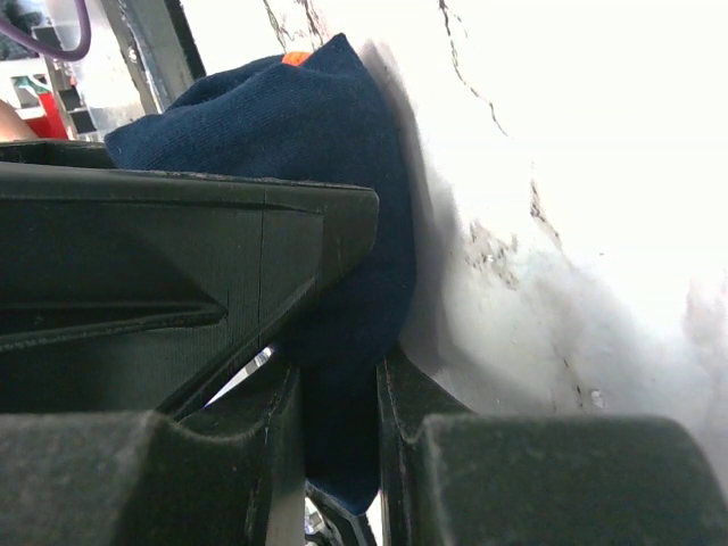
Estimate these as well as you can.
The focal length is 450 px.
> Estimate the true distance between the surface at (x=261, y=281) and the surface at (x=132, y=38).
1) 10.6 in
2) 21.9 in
1) 10.6 in
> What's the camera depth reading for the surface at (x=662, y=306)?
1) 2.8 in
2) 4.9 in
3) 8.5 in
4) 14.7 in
1) 2.8 in
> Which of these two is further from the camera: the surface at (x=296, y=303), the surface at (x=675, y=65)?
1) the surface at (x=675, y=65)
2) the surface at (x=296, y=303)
2) the surface at (x=296, y=303)
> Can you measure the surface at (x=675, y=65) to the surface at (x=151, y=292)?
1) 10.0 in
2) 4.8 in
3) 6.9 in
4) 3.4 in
4) 3.4 in
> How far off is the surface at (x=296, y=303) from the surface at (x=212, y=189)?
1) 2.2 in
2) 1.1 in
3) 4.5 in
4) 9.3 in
2) 1.1 in
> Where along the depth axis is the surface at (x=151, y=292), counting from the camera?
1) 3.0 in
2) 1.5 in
1) 3.0 in
